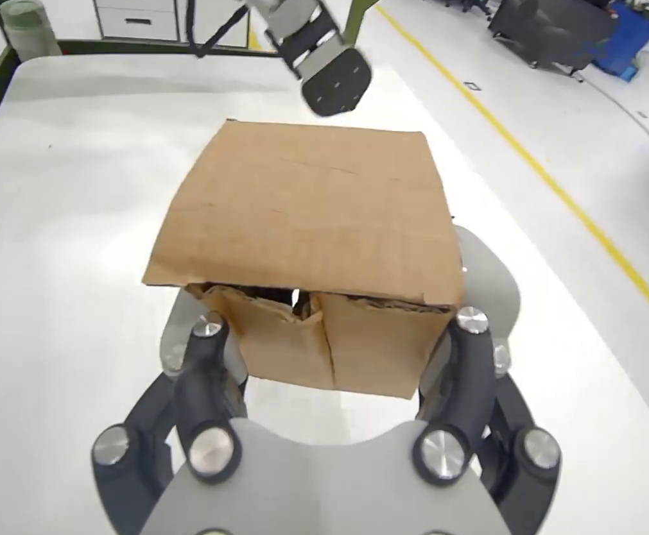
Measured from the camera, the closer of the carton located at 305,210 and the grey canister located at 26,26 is the carton.
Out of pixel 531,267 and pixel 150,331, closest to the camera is pixel 150,331.
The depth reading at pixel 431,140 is 45.2cm.
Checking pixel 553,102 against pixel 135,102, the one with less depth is pixel 135,102.
